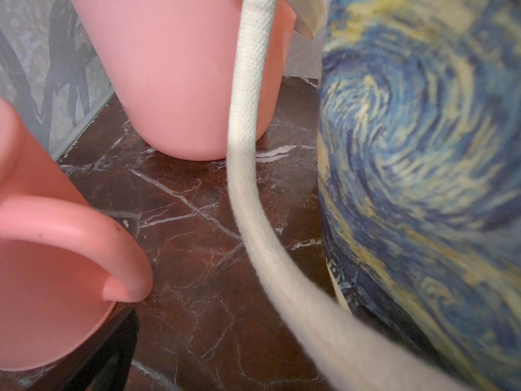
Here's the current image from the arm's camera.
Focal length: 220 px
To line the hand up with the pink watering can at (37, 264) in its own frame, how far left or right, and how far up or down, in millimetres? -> It's 87 mm to the left and 21 mm up in the gripper's frame.
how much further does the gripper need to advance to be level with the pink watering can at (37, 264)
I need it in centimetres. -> I'd say 0.8 cm.
